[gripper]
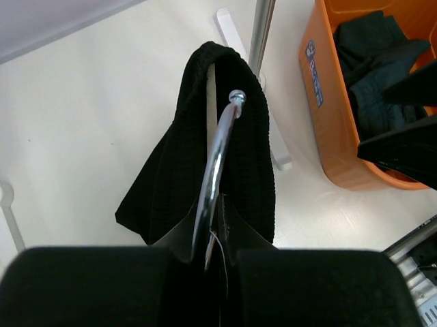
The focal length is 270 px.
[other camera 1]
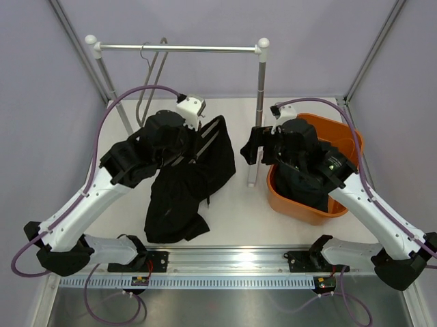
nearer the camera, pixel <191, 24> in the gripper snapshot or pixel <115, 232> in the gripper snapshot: pixel <115, 232> in the gripper snapshot
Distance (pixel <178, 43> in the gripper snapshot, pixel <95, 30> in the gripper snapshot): 18.6 cm
